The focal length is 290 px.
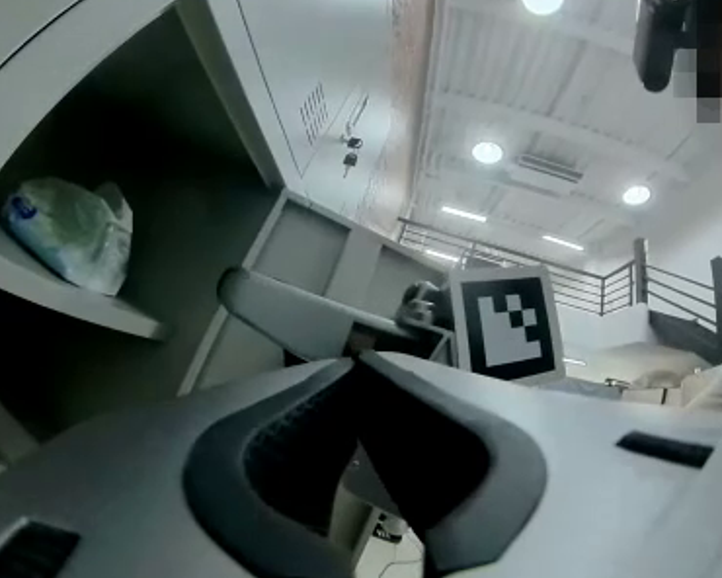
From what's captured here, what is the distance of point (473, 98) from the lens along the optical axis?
376.8 cm

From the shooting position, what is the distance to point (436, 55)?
3202 millimetres

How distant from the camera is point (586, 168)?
4026 mm

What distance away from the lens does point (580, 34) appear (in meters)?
2.17

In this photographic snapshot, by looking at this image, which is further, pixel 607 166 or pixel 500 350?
pixel 607 166

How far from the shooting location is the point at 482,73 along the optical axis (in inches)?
130.94

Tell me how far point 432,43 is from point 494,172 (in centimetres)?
269.4

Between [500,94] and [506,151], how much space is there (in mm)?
1108

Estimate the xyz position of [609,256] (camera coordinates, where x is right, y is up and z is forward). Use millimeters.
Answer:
(5635, 437, 5595)

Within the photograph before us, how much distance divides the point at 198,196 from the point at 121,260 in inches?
5.62

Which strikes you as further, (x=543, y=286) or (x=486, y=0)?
(x=486, y=0)

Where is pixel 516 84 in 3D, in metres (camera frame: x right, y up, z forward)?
(2.313, 2.823, 3.298)

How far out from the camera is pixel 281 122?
28.0 centimetres

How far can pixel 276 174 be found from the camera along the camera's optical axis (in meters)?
0.32

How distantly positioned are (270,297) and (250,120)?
18.6cm

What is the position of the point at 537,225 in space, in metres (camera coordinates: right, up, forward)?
(3.788, 1.205, 5.681)

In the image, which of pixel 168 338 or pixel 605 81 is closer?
pixel 168 338

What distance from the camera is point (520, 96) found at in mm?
3450

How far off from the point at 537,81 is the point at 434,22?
1.70 metres

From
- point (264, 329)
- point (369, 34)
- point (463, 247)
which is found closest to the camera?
point (264, 329)

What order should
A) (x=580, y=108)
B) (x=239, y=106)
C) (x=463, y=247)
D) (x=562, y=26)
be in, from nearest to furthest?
(x=239, y=106) < (x=562, y=26) < (x=580, y=108) < (x=463, y=247)

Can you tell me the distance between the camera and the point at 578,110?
10.471 feet

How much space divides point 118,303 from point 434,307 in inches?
11.81
